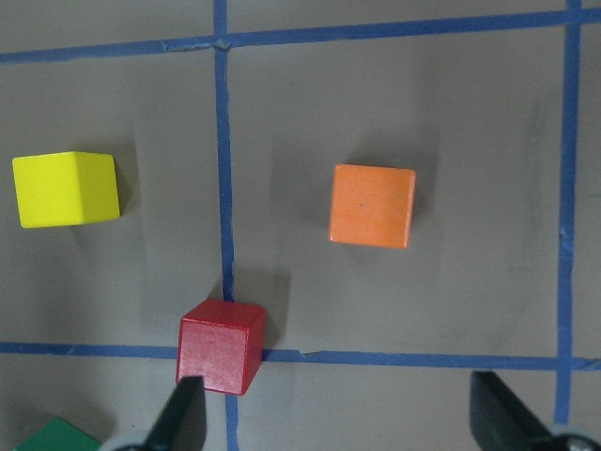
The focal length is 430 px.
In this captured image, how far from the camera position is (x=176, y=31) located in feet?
1.06

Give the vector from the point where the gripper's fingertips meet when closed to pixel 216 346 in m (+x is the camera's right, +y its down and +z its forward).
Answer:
(-0.071, 0.023, 0.133)

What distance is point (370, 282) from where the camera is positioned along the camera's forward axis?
322 mm

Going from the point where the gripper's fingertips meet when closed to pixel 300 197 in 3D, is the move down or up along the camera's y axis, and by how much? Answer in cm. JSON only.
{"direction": "up", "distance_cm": 7.9}

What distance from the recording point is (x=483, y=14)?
293mm

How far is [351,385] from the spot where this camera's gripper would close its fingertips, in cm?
18.5

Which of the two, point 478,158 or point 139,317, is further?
point 139,317

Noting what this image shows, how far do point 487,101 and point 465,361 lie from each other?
0.19 meters

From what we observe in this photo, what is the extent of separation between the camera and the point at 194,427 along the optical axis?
131 millimetres

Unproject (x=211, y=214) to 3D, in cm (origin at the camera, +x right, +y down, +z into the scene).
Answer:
(-7.2, -0.6, 33.3)

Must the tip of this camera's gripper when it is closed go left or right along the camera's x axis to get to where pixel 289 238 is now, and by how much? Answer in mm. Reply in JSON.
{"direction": "left", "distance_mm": 23}

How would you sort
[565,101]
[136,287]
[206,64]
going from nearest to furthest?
[565,101], [206,64], [136,287]

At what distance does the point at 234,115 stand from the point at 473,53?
0.17m

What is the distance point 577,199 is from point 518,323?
95 mm

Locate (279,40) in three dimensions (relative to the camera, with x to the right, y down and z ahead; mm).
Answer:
(-19, -131, 313)

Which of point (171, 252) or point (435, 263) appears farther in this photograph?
point (171, 252)

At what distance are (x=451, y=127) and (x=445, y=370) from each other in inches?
6.96

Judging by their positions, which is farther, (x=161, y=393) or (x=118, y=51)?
(x=161, y=393)

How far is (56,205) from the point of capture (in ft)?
0.97

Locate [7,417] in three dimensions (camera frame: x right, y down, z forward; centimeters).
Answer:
(-26.2, 17.1, 37.7)

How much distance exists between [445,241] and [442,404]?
0.12m

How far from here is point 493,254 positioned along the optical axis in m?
0.31

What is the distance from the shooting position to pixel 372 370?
32.8 centimetres

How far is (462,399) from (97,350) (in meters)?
0.29

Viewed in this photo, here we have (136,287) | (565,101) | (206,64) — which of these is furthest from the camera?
(136,287)

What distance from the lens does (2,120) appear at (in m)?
0.35

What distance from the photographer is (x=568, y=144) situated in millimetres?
294
